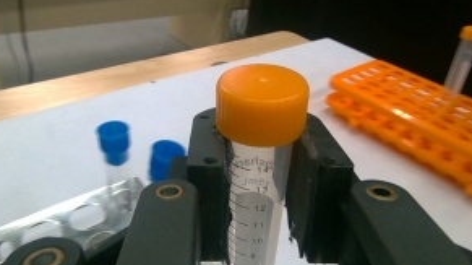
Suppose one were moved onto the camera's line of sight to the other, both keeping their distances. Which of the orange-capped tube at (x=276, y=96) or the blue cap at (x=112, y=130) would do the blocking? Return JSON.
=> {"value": "the orange-capped tube"}
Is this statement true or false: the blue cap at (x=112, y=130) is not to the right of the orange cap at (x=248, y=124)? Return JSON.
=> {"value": "true"}
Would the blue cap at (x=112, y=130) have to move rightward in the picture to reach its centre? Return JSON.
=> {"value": "yes"}
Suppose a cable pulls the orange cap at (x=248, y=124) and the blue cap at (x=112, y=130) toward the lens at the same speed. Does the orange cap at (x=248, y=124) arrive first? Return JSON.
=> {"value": "yes"}
